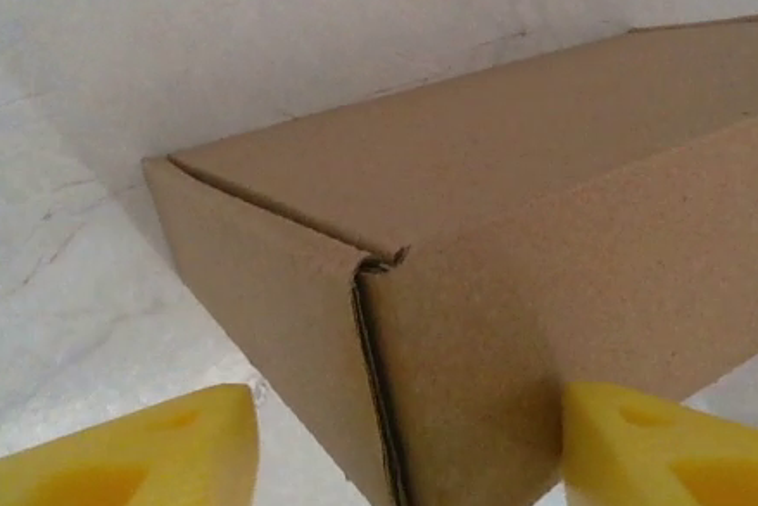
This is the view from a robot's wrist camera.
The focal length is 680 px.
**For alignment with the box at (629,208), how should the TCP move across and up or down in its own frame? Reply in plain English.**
You'd move 3.2 centimeters right and 2.5 centimeters up.

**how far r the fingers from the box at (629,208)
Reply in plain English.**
About 4.3 centimeters.

